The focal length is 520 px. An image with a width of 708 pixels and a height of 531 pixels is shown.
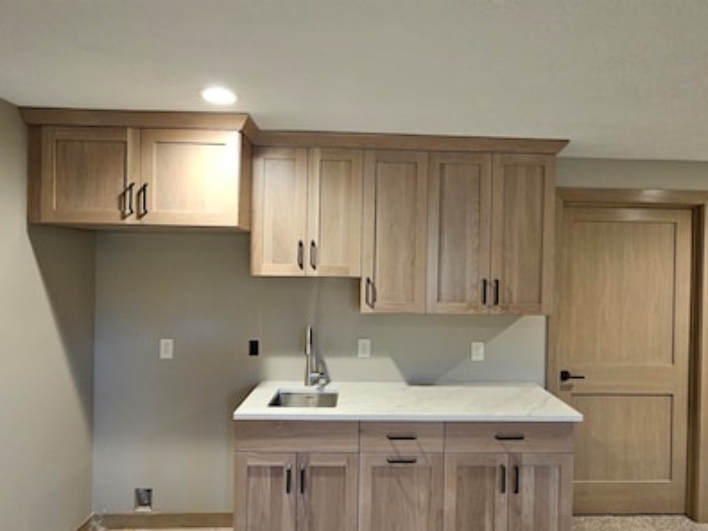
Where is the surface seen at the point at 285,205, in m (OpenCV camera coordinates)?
(-0.34, -0.31, 2.65)

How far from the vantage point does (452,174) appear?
2.66 meters

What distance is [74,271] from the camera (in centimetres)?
279

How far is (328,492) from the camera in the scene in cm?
241

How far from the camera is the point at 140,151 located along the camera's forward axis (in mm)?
2410

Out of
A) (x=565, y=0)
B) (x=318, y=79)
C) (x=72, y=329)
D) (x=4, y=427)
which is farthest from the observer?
(x=72, y=329)

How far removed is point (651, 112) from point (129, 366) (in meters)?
2.95

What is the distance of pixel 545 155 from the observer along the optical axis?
265 centimetres

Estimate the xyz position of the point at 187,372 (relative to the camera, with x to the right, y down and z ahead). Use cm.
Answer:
(-96, 62, 304)

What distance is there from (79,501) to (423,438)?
1949 mm

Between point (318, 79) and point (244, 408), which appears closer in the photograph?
point (318, 79)

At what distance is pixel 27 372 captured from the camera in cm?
242

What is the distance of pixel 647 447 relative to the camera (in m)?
3.07

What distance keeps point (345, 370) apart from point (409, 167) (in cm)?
123

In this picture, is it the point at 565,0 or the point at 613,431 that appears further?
the point at 613,431

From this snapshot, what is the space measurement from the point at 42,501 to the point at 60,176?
1554mm

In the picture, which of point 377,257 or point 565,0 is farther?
point 377,257

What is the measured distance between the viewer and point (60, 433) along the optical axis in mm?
2689

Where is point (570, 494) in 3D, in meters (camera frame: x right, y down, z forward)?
(1.03, 1.08, 2.41)

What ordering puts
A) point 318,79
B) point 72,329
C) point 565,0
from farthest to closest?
1. point 72,329
2. point 318,79
3. point 565,0

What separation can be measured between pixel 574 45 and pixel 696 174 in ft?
6.60

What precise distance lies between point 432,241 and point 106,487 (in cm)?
233

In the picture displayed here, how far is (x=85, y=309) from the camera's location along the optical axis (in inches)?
115
